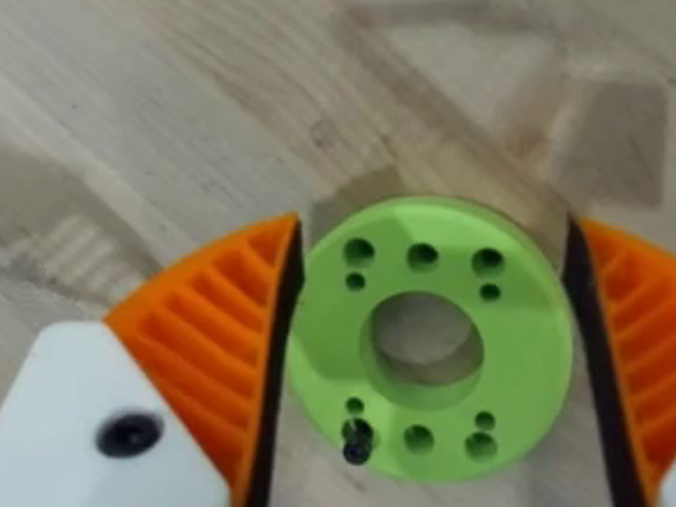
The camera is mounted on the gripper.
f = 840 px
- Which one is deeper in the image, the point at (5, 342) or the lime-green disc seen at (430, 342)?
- the point at (5, 342)
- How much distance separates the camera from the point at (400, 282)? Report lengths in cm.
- approximately 25.0 centimetres
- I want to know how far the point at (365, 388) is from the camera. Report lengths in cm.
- approximately 26.3 centimetres
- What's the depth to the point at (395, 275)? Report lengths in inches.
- approximately 9.8 inches
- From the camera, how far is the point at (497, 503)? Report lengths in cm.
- approximately 28.3 centimetres
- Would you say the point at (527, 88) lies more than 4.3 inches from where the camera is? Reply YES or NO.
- YES
